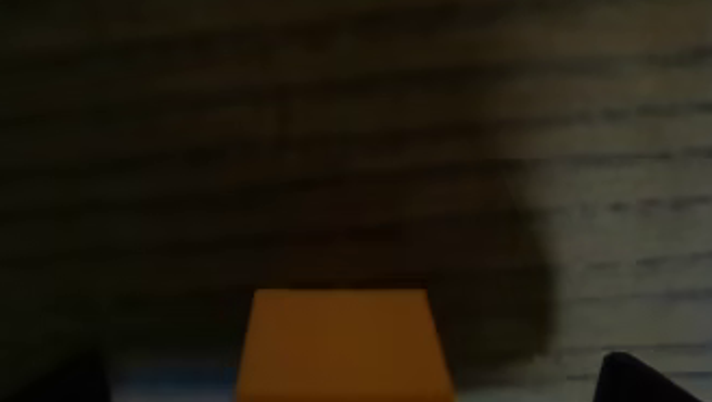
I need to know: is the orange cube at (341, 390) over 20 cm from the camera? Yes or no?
No
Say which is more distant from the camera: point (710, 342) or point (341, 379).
That's point (710, 342).
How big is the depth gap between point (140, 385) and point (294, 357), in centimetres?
Estimated 2.3 cm.
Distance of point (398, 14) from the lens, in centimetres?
Its depth is about 9.8 cm.
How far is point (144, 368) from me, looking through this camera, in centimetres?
The depth is 11.4 cm.
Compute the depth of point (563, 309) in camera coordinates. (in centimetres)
Roughly 11.5 cm from the viewpoint.
